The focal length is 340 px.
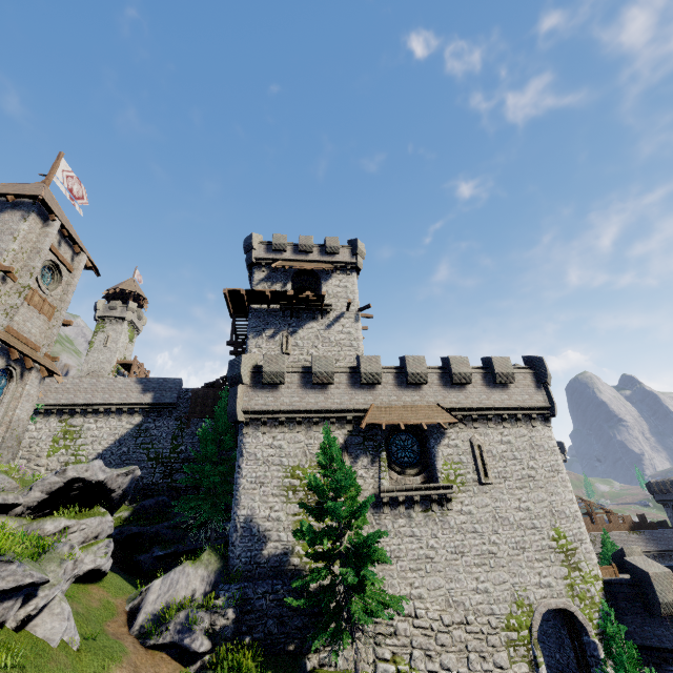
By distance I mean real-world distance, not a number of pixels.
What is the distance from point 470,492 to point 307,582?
10.4 metres

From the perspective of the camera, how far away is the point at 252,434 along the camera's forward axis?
1923 cm

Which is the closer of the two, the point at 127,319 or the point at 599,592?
the point at 599,592

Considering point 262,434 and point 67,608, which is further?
point 262,434

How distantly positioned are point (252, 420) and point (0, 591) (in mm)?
11337

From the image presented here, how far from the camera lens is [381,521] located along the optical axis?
17969 millimetres

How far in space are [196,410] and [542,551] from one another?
2867cm

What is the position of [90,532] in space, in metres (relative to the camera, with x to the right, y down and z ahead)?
(-12.78, 10.21, 17.52)

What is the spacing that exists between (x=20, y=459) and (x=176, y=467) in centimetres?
1263

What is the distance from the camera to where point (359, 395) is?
67.9 ft

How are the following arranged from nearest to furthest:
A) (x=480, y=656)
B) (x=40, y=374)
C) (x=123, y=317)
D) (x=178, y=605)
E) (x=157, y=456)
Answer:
(x=178, y=605)
(x=480, y=656)
(x=40, y=374)
(x=157, y=456)
(x=123, y=317)

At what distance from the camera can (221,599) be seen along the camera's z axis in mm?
14953

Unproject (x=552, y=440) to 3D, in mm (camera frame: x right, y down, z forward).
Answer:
(13727, 6579, 21375)

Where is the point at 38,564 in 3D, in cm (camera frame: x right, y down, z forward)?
(-1033, 789, 1166)

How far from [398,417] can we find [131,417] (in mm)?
25572

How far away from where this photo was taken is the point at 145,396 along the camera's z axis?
105 ft

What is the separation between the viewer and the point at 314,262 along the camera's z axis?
32188mm

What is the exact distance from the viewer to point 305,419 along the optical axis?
20031 millimetres

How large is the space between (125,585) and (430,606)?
1652 centimetres

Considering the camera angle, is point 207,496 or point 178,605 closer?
point 178,605

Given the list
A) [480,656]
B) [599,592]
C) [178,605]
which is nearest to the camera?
[178,605]

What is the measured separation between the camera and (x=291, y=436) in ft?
63.8

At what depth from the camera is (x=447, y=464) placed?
780 inches
